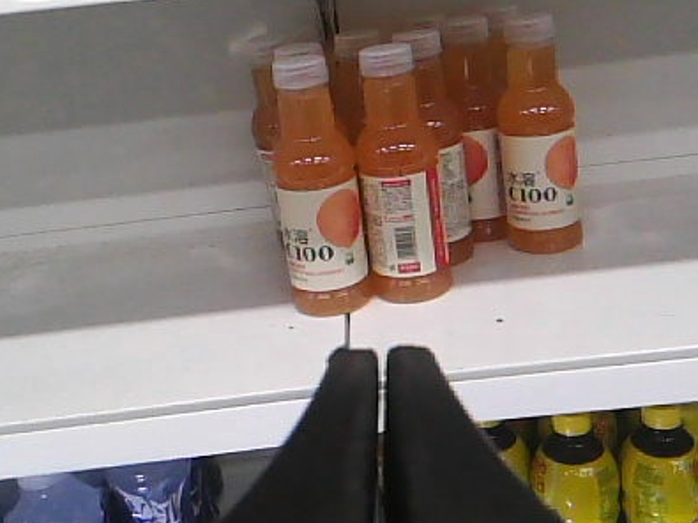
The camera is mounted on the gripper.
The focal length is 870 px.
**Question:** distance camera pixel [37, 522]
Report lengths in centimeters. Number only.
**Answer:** 71

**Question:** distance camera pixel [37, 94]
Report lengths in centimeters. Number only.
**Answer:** 85

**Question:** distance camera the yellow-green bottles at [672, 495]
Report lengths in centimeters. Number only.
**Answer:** 67

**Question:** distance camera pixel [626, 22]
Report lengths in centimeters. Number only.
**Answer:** 81

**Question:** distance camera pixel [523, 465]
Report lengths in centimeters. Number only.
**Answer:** 71

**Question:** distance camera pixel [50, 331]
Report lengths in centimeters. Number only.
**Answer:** 72

